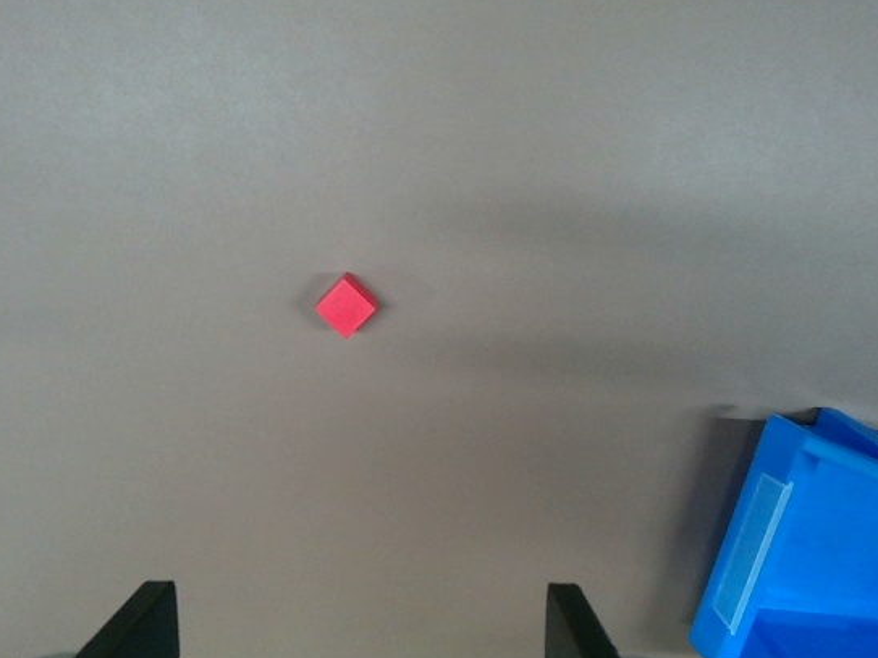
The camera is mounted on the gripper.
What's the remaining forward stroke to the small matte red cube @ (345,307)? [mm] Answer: 350 millimetres
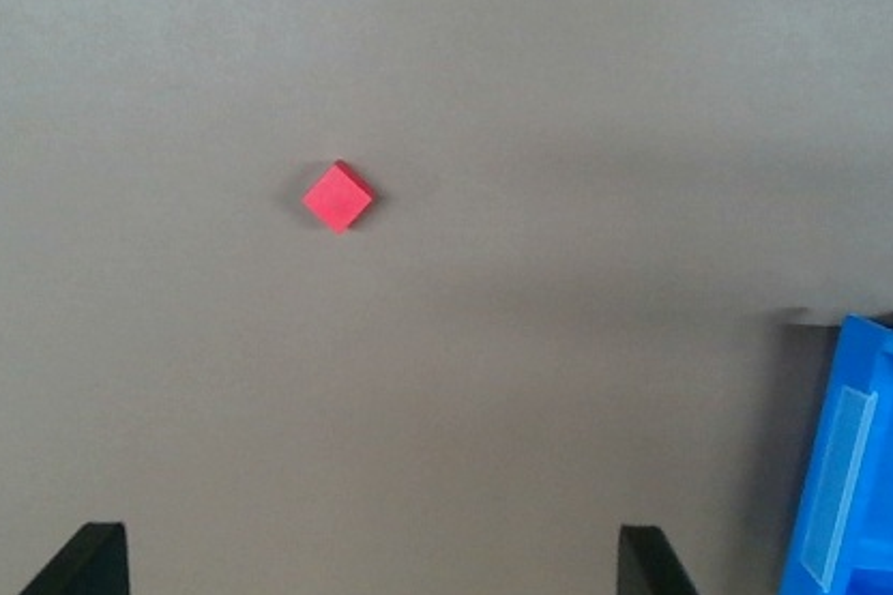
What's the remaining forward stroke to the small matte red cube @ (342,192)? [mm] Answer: 420 millimetres
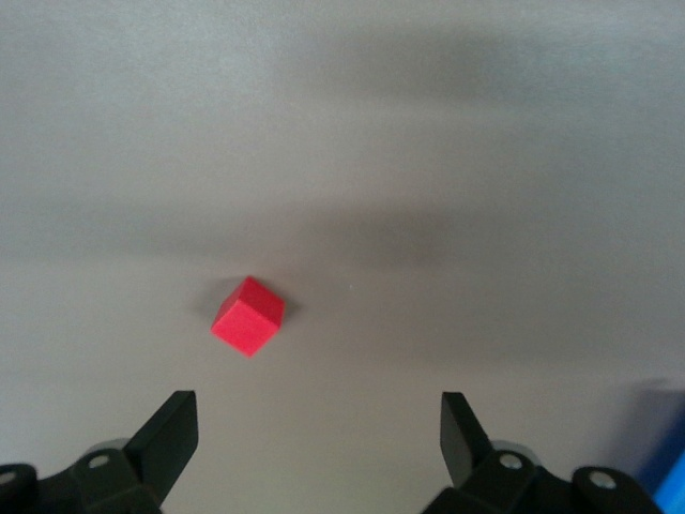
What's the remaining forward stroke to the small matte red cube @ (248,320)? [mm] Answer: 122 millimetres
